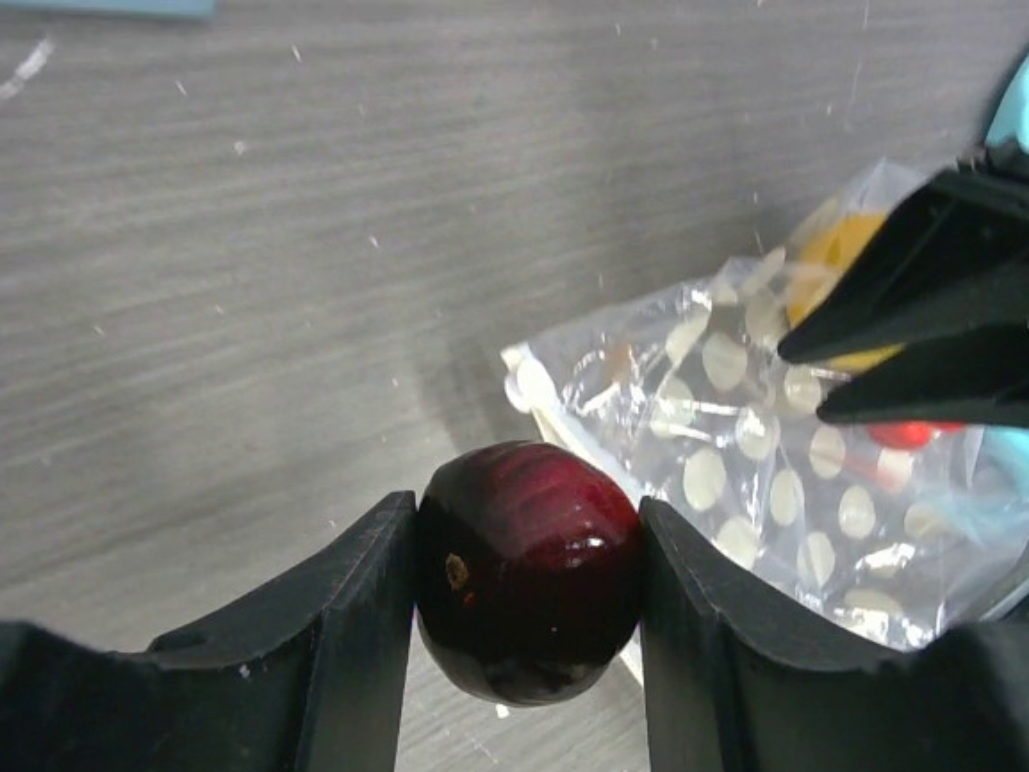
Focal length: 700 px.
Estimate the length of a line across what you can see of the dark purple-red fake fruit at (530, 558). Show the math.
Physical size ≈ 4.9 cm
Edges: (530, 443), (530, 705)
Size in pixels = 705 - 443 = 262 px
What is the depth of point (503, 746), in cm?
27.9
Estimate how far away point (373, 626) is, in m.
0.10
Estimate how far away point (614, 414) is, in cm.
31.3
